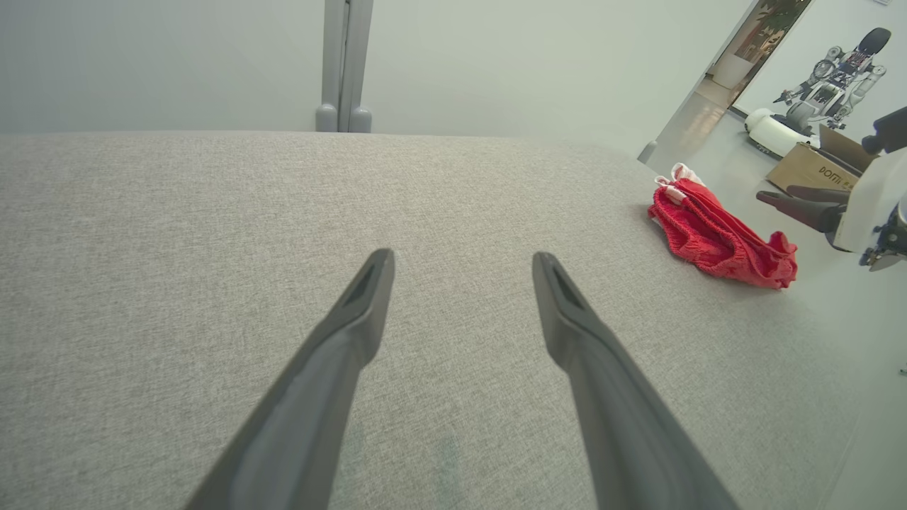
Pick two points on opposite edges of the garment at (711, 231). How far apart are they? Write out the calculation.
True size ≈ 19.2 cm
Edges: (654, 191), (788, 286)
Size in pixels = √((788 − 654)² + (286 − 191)²) = 164 px
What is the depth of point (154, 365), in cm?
15.7
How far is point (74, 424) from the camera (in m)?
0.132
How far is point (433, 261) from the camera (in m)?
0.255
